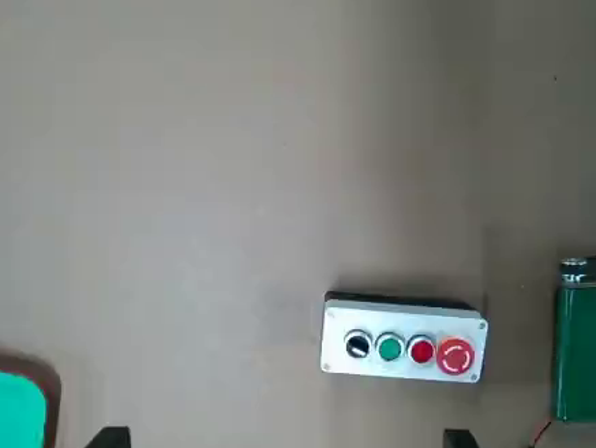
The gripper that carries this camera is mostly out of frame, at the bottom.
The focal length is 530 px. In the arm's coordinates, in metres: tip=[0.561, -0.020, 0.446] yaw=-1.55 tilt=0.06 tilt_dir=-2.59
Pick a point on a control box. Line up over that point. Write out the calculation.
Control box: at (404, 339)
Going straight down, the gripper lands at: (306, 240)
Gap right in the image ≈ 0.102 m
Gap up in the image ≈ -0.095 m
Image right, in the arm's axes = (cos(yaw), sin(yaw)) = (cos(-1.55), sin(-1.55)) = (0.021, -1.000)
Image up, in the arm's axes = (-sin(yaw), cos(yaw)) = (1.000, 0.021)
Move = gap right × image right + gap up × image up = 0.102 × (0.021, -1.000) + (-0.095) × (1.000, 0.021) = (-0.093, -0.104) m
Target = tip + move = (0.561, -0.020) + (-0.093, -0.104) = (0.468, -0.124) m
Length of the move = √((-0.093)² + (-0.104)²) = 0.140 m
Lined up before the move (within 0.02 m)? 0.140 ≥ 0.02, so no
